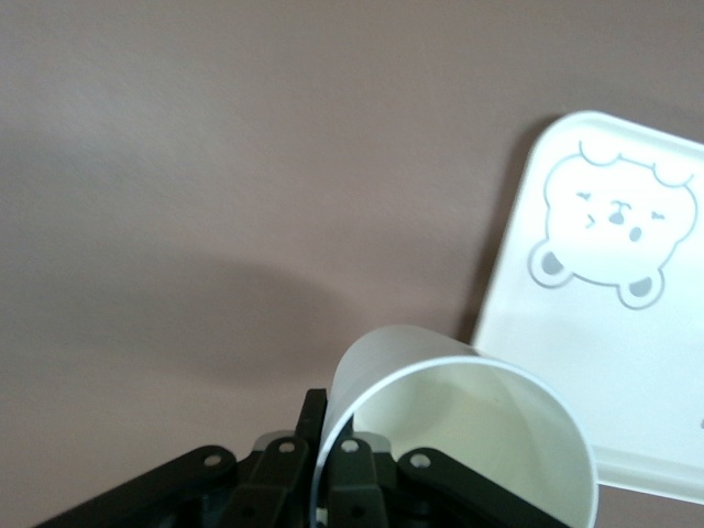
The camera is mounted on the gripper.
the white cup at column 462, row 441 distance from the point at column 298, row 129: 7 inches
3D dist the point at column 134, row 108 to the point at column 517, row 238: 9 inches
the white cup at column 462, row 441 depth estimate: 7 inches
